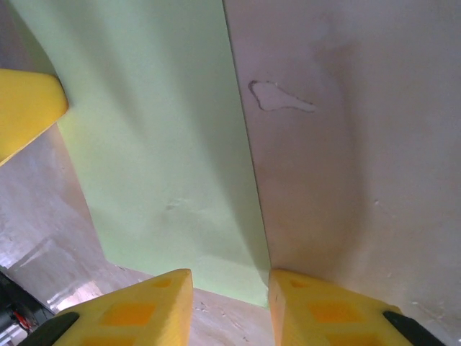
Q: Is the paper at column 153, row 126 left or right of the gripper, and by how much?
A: 2.6 cm to the left.
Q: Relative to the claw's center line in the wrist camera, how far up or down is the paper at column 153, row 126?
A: 4.6 cm up.
